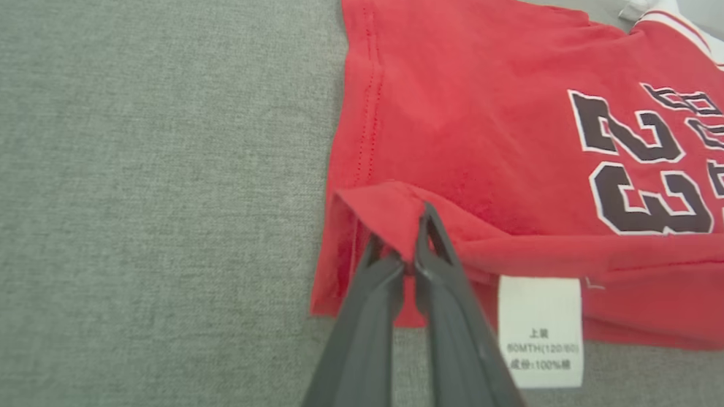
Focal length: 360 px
Identify whichever of point column 578, row 77 and point column 194, row 259 lies farther from the camera.
Answer:
Point column 578, row 77 is farther.
Given point column 554, row 332 and point column 467, row 199, return the one farther from the camera.
Answer:
Point column 467, row 199.
please estimate depth for point column 254, row 23
Answer:
Approximately 19.5 centimetres.
Tell me the distance from the viewpoint to point column 574, row 324.
Answer:
10.6 centimetres, roughly.
Along the viewing direction, how far away is point column 97, row 282?
Answer:
I'd estimate 12.4 centimetres.
